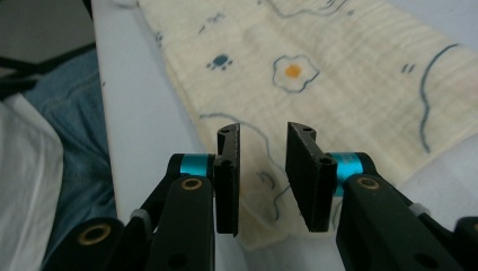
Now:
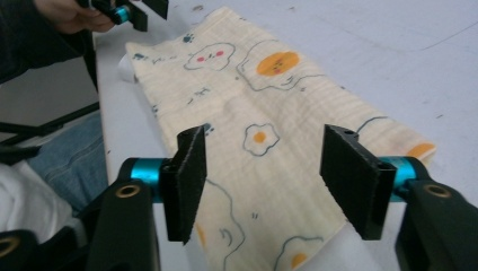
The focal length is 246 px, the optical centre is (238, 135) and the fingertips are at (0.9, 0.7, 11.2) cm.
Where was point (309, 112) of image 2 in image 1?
[361, 40]
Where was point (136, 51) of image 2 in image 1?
out of view
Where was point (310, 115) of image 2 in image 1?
[363, 44]
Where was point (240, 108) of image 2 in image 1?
[265, 38]
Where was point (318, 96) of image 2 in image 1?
[373, 20]
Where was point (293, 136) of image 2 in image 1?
[340, 68]
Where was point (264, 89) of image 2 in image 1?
[295, 15]
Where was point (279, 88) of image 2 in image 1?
[315, 13]
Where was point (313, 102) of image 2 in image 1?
[367, 27]
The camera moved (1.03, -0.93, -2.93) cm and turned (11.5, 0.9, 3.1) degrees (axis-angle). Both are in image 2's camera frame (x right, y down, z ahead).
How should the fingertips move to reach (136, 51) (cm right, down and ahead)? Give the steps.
Same point in image 1: out of view, so can't triangulate
Depth by eye ≈ 27.7 cm
Right of the camera = (x − centre x) × depth ÷ focal length = (136 − 238) × 27.7 ÷ 246 = -11.5 cm
Down from the camera = (y − centre y) × depth ÷ focal length = (51 − 135) × 27.7 ÷ 246 = -9.5 cm
Offset = (right, down, depth) − fingertips = (-11.5, -9.5, 27.7) − (0.9, 0.7, 11.2) = (-12.4, -10.2, 16.5) cm
Would the fingertips close on that exact spot? no
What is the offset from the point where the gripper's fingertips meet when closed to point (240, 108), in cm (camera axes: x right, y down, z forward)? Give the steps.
Same point in image 1: (265, 38)
Lens distortion: small
With the camera's turn undone = (265, 38) rotated by (-11.5, -0.9, -3.1) degrees = (256, 90)
Parallax in y = 90 − 108 = -18 px
Pixels from centre = 90 − 135 = -45 px
Depth = (focal length × move down − pixels from centre × move ahead) ÷ parallax = (246 × (-0.93) − (-45) × (-2.93)) ÷ (-18) = (-228.78 − 131.85) ÷ (-18) = -360.63 ÷ (-18) = 20.0 cm
Right of the camera = (x − centre x) × depth ÷ focal length = (240 − 238) × 20.0 ÷ 246 = 0.2 cm
Down from the camera = (y − centre y) × depth ÷ focal length = (108 − 135) × 20.0 ÷ 246 = -2.2 cm
Offset = (right, down, depth) − fingertips = (0.2, -2.2, 20.0) − (0.9, 0.7, 11.2) = (-0.7, -2.9, 8.8) cm
Would the fingertips close on that exact spot? no
